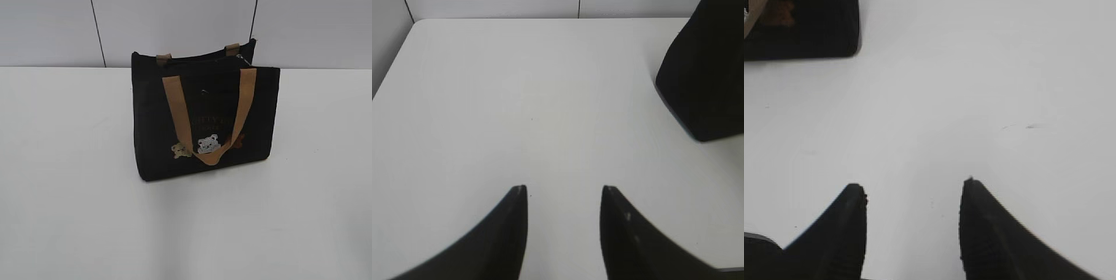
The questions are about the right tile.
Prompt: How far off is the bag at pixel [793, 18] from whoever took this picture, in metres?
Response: Around 0.386 metres.

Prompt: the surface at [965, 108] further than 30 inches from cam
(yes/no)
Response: No.

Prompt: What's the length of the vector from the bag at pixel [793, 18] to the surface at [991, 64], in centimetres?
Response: Looks like 23.4 centimetres.

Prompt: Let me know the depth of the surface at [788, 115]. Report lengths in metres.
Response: It's about 0.386 metres away.

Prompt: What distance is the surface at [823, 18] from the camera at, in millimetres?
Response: 390 millimetres.

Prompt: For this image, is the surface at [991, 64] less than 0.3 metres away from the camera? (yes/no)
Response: No.

